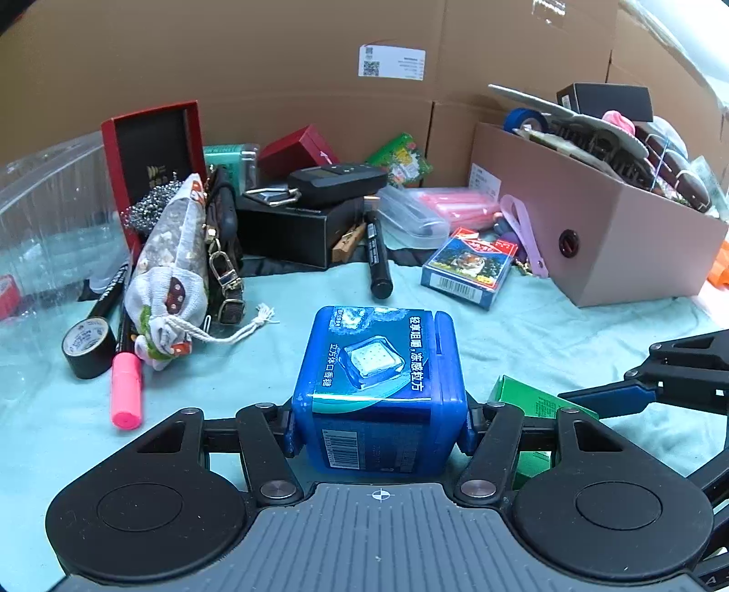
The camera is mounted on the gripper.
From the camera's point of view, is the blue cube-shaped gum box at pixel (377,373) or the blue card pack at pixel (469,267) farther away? the blue card pack
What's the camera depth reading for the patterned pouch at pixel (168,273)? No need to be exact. 16 cm
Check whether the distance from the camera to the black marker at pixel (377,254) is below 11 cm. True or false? false
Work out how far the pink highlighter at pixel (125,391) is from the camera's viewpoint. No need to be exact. 13 cm
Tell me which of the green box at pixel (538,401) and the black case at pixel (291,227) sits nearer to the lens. the green box
